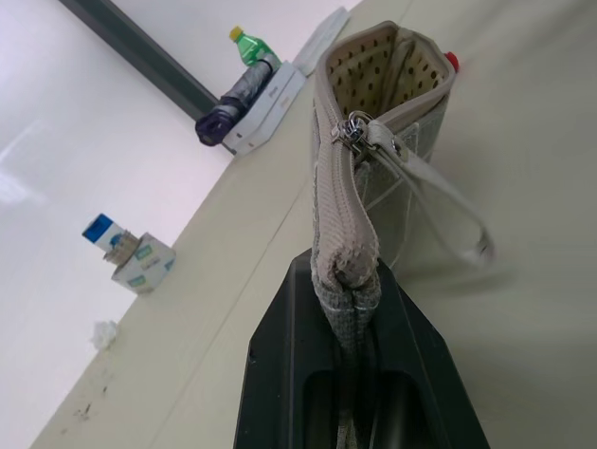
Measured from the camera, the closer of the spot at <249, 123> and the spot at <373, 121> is the spot at <373, 121>.
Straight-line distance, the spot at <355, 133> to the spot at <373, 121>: 0.4 inches.
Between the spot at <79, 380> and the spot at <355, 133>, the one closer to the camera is the spot at <355, 133>.
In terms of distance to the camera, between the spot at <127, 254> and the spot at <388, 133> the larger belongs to the spot at <127, 254>.
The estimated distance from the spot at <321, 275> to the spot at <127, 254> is 20.8 inches.
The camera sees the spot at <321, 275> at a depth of 2.5 inches.
